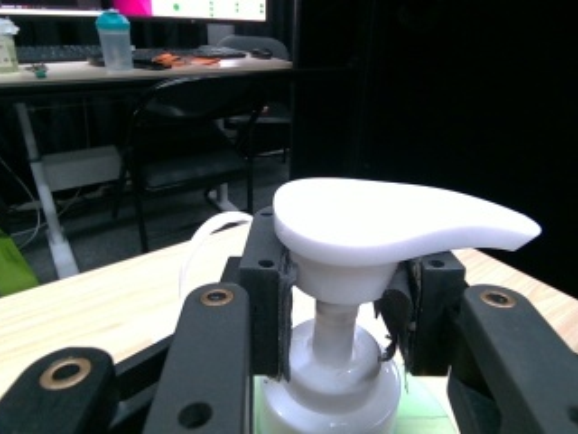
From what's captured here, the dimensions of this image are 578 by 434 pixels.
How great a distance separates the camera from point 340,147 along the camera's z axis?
1.589m

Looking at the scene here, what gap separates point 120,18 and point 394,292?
1279mm

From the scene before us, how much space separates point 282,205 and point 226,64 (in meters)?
1.364

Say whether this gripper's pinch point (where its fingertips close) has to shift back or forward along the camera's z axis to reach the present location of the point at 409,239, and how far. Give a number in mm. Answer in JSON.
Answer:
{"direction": "back", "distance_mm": 31}

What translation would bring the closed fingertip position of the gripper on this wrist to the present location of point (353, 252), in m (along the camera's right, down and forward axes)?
(0.001, 0.000, -0.032)

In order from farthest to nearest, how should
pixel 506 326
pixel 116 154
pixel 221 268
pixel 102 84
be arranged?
pixel 116 154, pixel 102 84, pixel 221 268, pixel 506 326

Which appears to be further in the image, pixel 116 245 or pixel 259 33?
pixel 259 33

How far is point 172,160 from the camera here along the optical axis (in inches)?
53.38

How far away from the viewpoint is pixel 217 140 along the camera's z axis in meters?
1.519

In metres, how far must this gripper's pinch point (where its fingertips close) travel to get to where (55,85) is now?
1.049

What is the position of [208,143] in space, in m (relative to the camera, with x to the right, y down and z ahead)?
(-0.301, -0.275, 1.485)

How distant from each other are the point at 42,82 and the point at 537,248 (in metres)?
1.412

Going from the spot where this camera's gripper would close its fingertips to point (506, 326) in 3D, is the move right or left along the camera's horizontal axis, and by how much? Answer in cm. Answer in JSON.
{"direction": "right", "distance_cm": 2.3}

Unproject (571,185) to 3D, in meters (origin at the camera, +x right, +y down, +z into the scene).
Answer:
(0.767, -0.085, 1.034)

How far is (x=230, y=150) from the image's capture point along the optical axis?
1.477m

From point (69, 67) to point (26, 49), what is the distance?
0.257 metres

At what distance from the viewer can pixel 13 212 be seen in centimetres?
183.4

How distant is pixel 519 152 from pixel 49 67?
140.8 centimetres

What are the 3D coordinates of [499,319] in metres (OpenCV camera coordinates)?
(0.036, 0.017, 0.066)

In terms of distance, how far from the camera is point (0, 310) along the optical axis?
16.76 inches

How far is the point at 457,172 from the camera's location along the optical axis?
1.303m

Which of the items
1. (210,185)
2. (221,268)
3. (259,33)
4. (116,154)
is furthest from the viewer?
(259,33)

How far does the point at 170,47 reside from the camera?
1624 millimetres

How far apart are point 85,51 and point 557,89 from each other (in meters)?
1.456

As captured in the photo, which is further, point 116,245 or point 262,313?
point 116,245

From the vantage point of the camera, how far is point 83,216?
6.157 ft

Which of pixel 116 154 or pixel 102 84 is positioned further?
pixel 116 154
